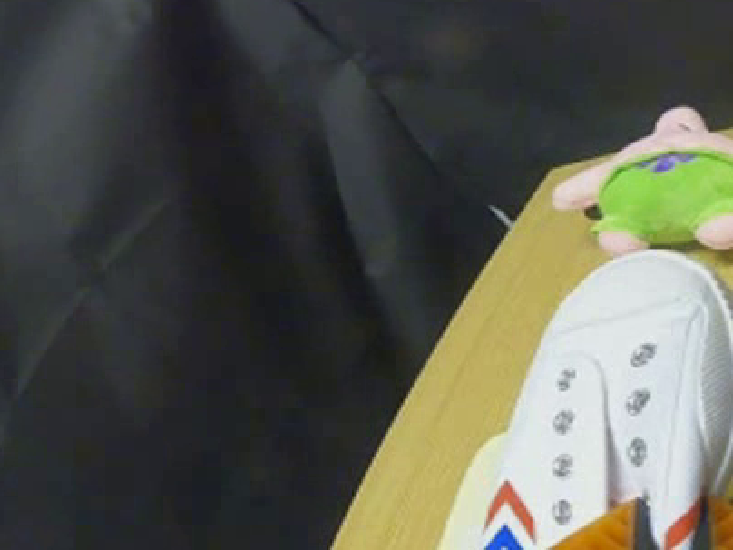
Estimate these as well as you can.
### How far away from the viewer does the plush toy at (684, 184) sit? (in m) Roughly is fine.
Around 0.39 m.

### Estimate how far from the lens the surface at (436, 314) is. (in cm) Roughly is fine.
112 cm from the camera.

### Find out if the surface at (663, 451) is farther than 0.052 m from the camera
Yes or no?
yes

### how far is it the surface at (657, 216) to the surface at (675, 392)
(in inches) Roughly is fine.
Around 13 in, point to point.

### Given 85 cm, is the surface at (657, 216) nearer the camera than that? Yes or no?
yes

